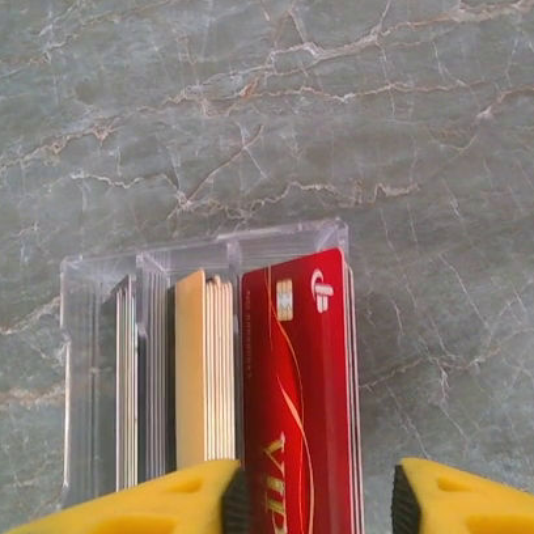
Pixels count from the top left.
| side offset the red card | 5 millimeters left. |
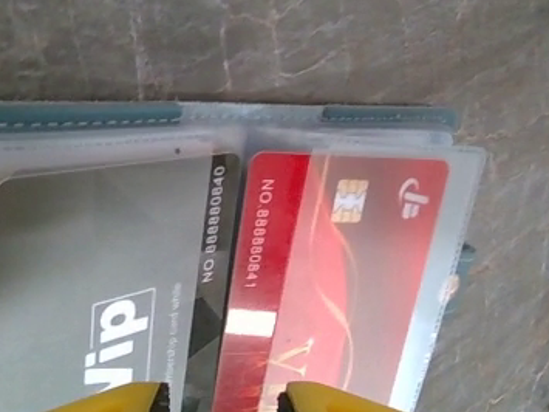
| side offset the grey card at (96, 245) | 24 millimeters left. |
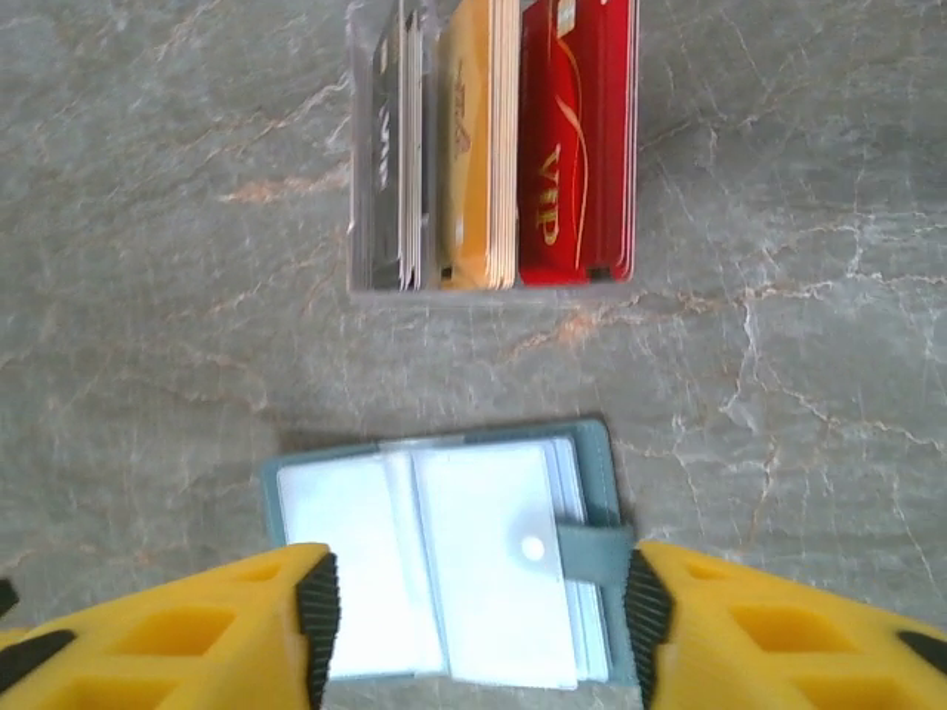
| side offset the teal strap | 43 millimeters right. |
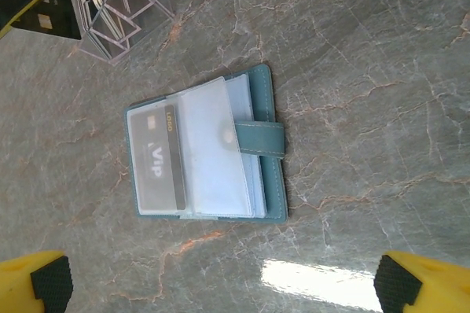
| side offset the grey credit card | 58 millimeters left. |
